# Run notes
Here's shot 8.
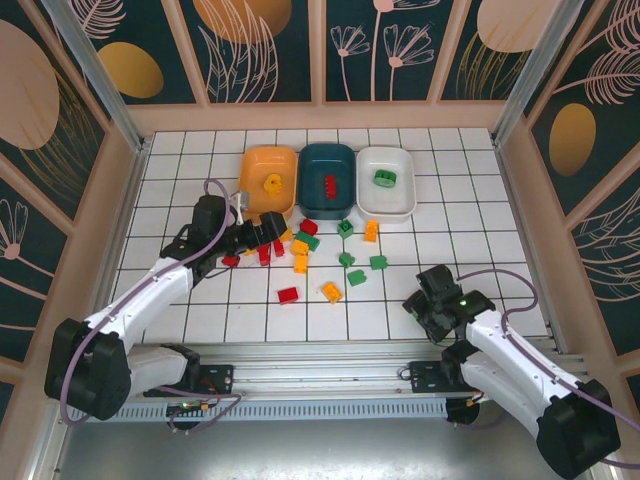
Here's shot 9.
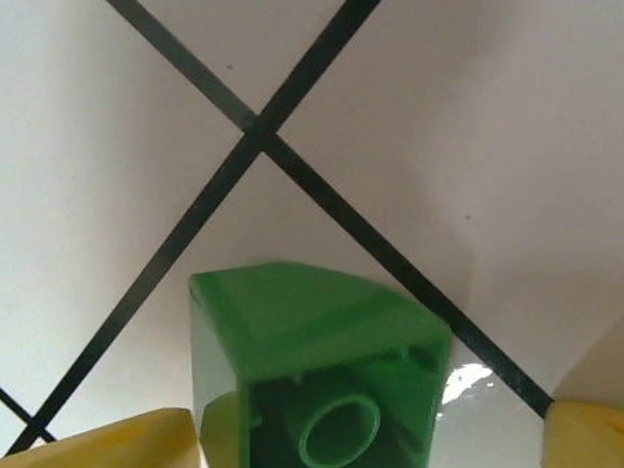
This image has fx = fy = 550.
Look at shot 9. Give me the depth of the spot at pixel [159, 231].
3.9 inches

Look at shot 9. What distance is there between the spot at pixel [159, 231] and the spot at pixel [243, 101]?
1.2 inches

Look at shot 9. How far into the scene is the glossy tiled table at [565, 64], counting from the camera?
2.6 inches

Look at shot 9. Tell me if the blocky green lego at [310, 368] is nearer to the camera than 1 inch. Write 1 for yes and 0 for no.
0

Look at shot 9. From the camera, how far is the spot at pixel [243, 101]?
3.4 inches

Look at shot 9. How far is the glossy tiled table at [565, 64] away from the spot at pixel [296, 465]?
2.6 inches

